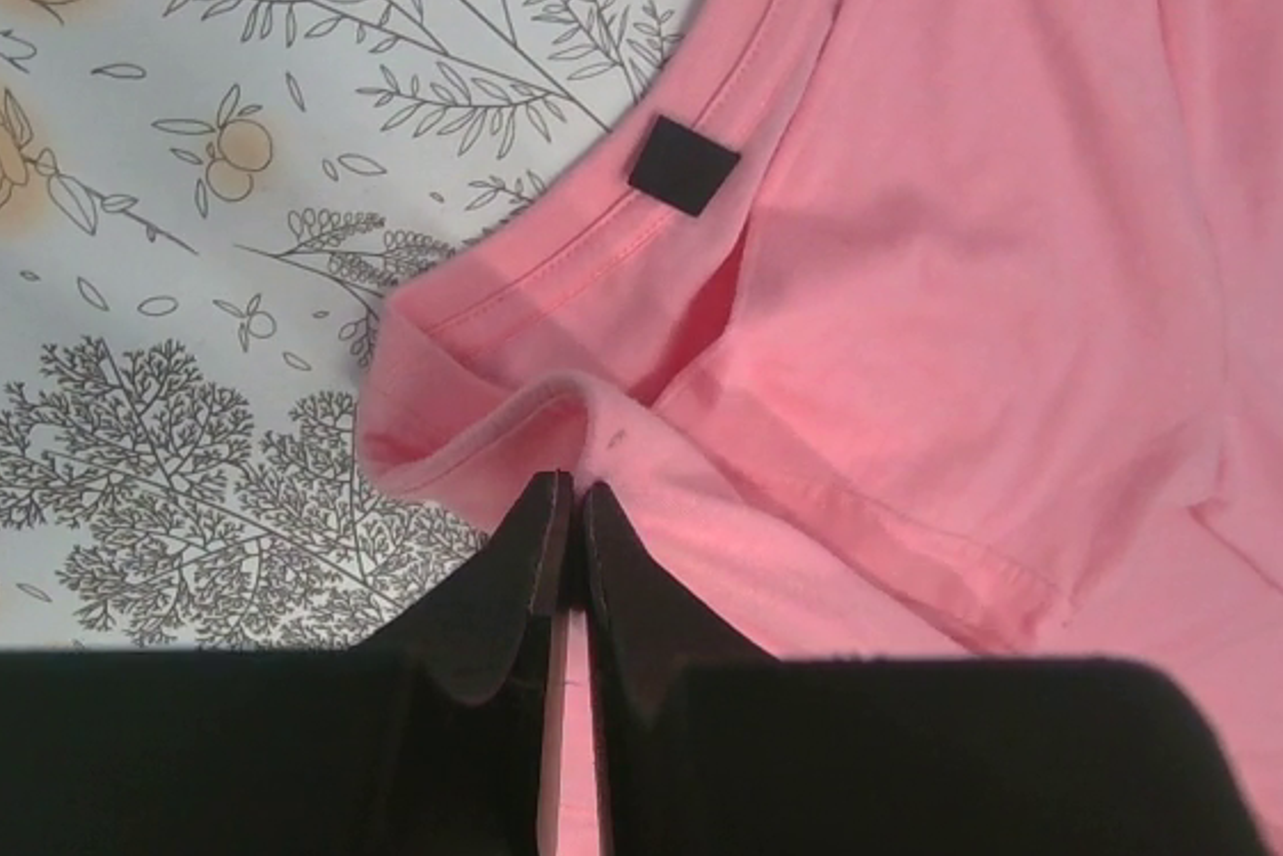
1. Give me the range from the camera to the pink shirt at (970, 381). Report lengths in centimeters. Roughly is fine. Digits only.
23
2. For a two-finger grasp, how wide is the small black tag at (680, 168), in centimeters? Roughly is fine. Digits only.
2
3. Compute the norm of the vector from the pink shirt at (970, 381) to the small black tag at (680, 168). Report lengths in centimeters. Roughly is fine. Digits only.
10
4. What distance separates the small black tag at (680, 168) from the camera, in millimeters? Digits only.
190
